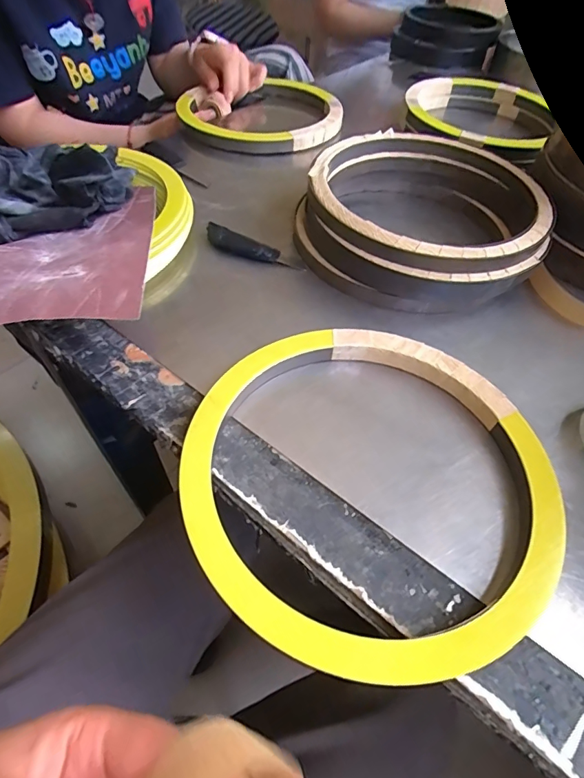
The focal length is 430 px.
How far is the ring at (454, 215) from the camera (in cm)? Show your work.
Opposite edges: (307, 174), (551, 232)
Real size ≈ 23.9 cm
Apparent size = sqrt((551 - 307)^2 + (232 - 174)^2) = 251 px
Distance from the camera = focal length * real size / apparent size = 430 * 23.9 / 251 = 40.9 cm
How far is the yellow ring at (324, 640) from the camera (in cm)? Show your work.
Opposite edges: (180, 507), (563, 507)
Real size ≈ 24.1 cm
Apparent size = 563 - 180 = 383 px
Distance from the camera = focal length * real size / apparent size = 430 * 24.1 / 383 = 27.1 cm
